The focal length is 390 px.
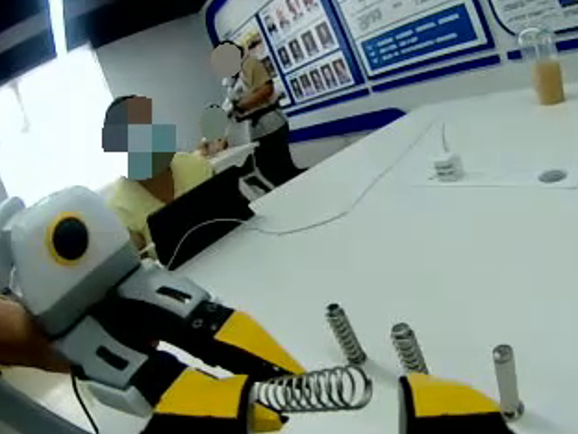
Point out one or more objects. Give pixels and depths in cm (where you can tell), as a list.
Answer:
- spring [314,390]
- bare pin [508,379]: 17.5 cm

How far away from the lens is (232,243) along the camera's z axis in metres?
0.747

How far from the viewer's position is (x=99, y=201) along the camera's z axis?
7.84 inches

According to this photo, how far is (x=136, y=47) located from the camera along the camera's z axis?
14.427ft

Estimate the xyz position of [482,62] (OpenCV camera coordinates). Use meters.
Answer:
(1.189, -0.959, 2.067)

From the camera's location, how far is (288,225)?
2.295 feet

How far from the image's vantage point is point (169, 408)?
83 millimetres

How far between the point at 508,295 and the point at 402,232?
207 millimetres

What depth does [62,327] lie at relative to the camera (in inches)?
7.07

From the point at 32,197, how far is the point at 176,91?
7.511 ft

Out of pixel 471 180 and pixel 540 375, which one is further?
pixel 471 180

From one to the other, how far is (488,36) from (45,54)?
468.0cm

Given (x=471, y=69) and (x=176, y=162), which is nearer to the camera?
(x=176, y=162)

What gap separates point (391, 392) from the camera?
0.258m

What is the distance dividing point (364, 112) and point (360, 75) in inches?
13.84

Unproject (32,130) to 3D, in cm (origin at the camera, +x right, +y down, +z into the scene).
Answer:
(-313.4, -97.4, 389.6)

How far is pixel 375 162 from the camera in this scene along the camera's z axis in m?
0.847

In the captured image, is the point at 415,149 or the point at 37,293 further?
the point at 415,149
